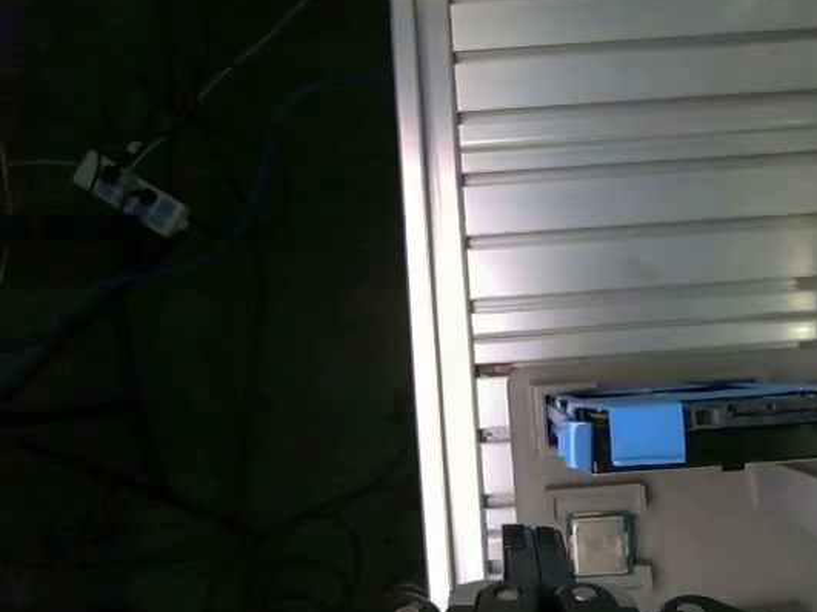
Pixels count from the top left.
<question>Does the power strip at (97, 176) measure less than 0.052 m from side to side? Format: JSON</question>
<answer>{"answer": false}</answer>
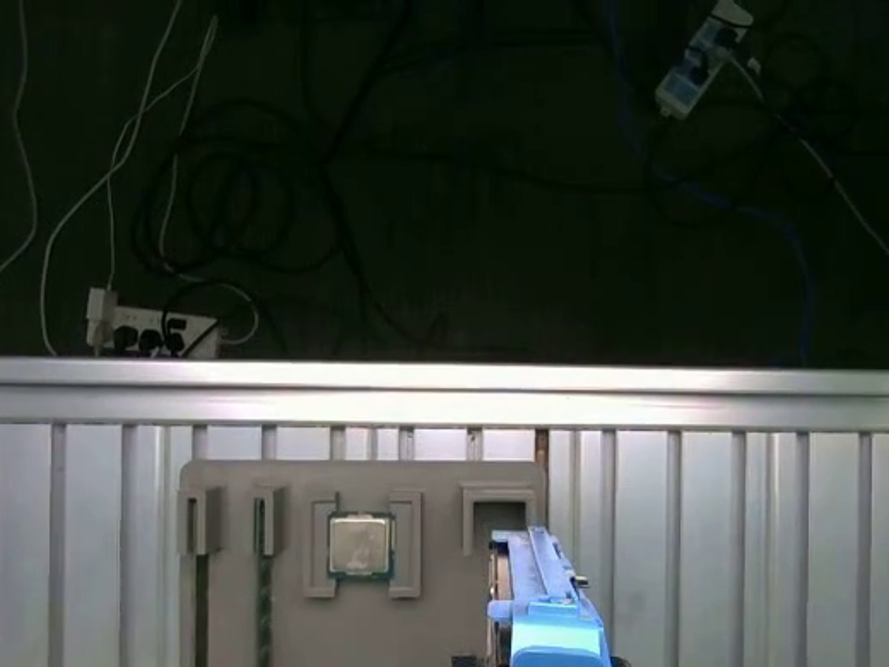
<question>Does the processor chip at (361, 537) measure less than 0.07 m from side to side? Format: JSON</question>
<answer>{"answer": true}</answer>
